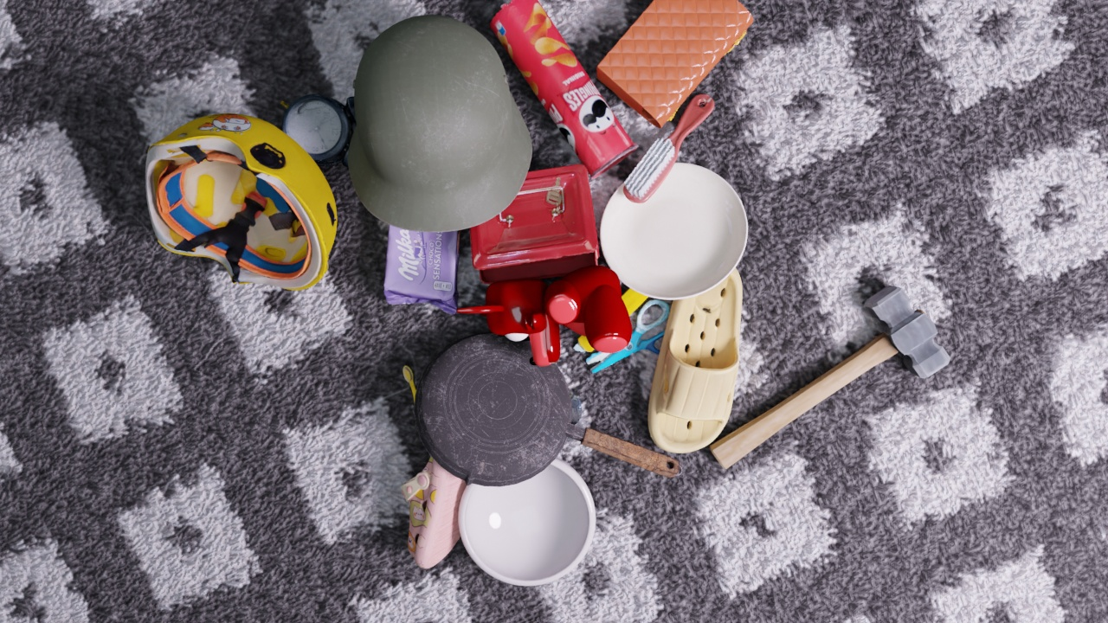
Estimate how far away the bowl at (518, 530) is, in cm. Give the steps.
Edge pixels: (458, 520), (596, 520)
Real size across the view ≈ 18.1 cm
Size in the image = 596 - 458 = 138 px
Focal length ≈ 790 px
Depth = focal length * real size / size in the image = 790 * 18.1 / 138 = 103.6 cm
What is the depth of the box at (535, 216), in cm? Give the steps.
Edge pixels: (469, 230), (597, 230)
Real size across the view ≈ 16.1 cm
Size in the image = 597 - 469 = 128 px
Depth = focal length * real size / size in the image = 790 * 16.1 / 128 = 99.4 cm
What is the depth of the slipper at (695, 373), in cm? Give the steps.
Edge pixels: (732, 271), (700, 448)
Real size across the view ≈ 23.0 cm
Size in the image = sqrt((732 - 700)^2 + (448 - 271)^2) = 180 px
Depth = focal length * real size / size in the image = 790 * 23.0 / 180 = 100.9 cm
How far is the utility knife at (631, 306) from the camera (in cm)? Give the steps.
Edge pixels: (581, 350), (639, 292)
Real size across the view ≈ 10.7 cm
Size in the image = sqrt((639 - 581)^2 + (350 - 292)^2) = 82 px
Depth = focal length * real size / size in the image = 790 * 10.7 / 82 = 103.1 cm
